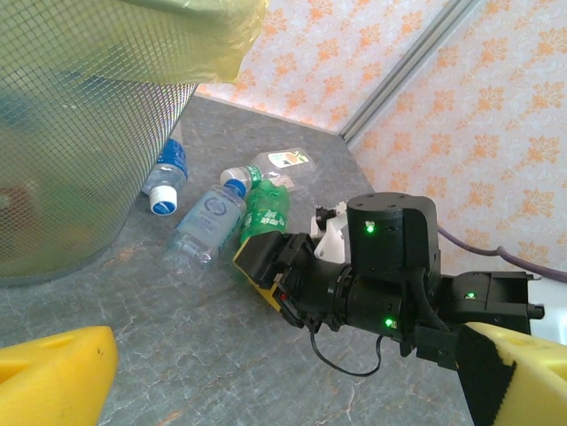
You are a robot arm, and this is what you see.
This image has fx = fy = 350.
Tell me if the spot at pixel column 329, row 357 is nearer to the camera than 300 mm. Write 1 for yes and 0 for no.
0
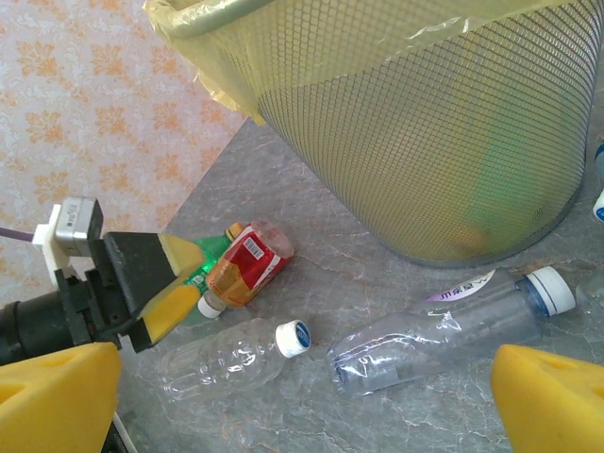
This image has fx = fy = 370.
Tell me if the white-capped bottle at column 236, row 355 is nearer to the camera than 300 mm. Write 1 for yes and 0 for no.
0
